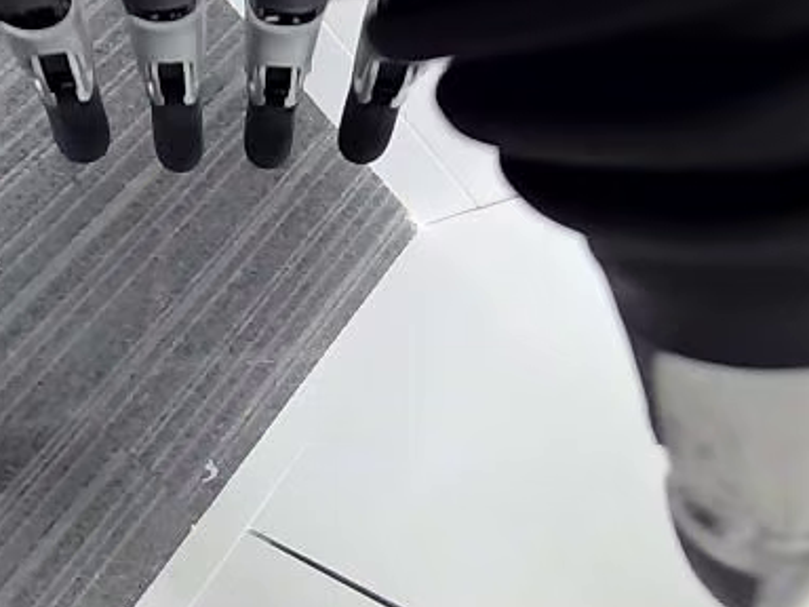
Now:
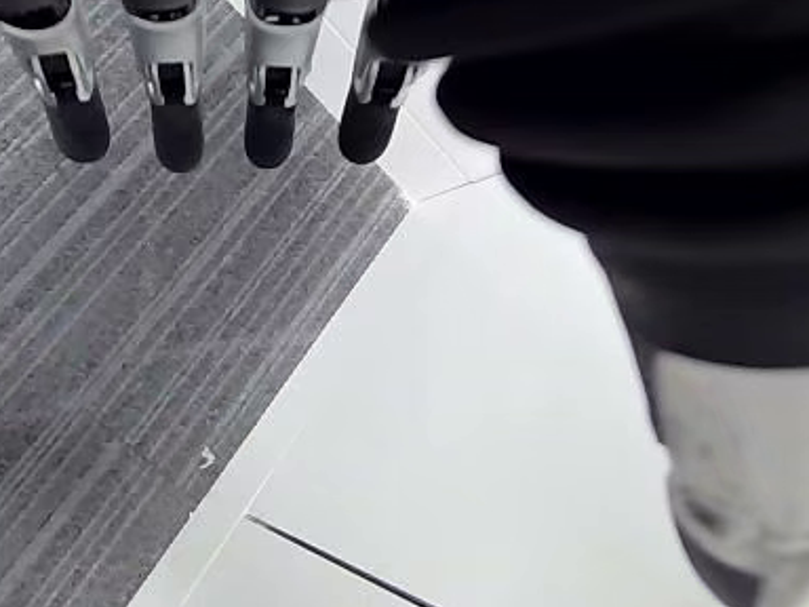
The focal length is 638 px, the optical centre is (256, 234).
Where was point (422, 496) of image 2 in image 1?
[428, 516]
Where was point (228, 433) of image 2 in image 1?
[232, 447]
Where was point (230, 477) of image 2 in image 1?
[233, 491]
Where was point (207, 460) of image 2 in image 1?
[210, 473]
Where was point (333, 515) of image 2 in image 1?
[338, 532]
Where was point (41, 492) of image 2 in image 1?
[45, 499]
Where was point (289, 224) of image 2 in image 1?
[298, 241]
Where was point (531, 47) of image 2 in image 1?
on the gripper
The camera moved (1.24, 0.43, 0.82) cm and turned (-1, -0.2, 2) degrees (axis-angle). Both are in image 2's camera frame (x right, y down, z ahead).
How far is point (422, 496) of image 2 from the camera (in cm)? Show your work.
Same point in image 1: (428, 516)
Lens distortion: small
Without the rotation = (428, 516) rotated by (1, 0.2, -2) degrees = (439, 497)
Disparity in x = 439 - 422 = 17 px
Pixels from centre = 439 - 256 = 183 px
Depth = (focal length · move right - pixels from centre · move ahead) / disparity = (638 · 1.24 - 183 · 0.82) / 17 = (791.12 - 150.06) / 17 = 641.06 / 17 = 37.7 cm
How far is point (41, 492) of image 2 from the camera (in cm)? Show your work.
Same point in image 1: (45, 499)
Lens distortion: small
Without the rotation = (45, 499) rotated by (1, 0.2, -2) degrees = (58, 493)
Disparity in x = 58 - 41 = 17 px
Pixels from centre = 58 - 256 = -198 px
Depth = (focal length · move right - pixels from centre · move ahead) / disparity = (638 · 1.24 - (-198) · 0.82) / 17 = (791.12 - (-162.36)) / 17 = 953.48 / 17 = 56.1 cm
